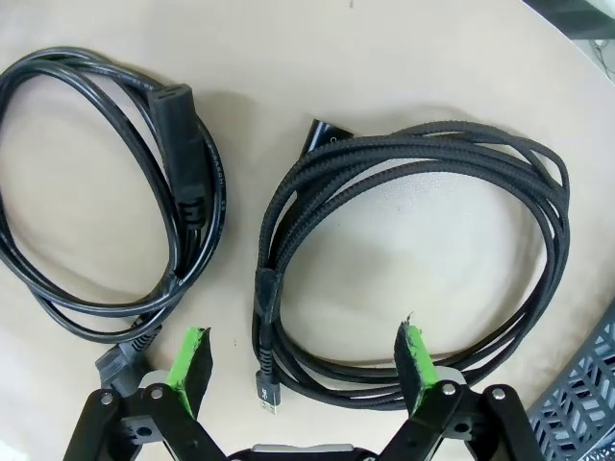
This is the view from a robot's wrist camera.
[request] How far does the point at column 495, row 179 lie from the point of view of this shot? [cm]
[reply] 12.6
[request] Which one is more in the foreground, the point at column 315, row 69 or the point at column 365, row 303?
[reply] point at column 315, row 69
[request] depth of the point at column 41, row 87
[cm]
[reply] 13.2
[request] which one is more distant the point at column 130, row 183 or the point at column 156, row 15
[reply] point at column 130, row 183
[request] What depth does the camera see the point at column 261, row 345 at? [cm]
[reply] 16.7
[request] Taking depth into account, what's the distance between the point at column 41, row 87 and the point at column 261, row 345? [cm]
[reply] 18.0
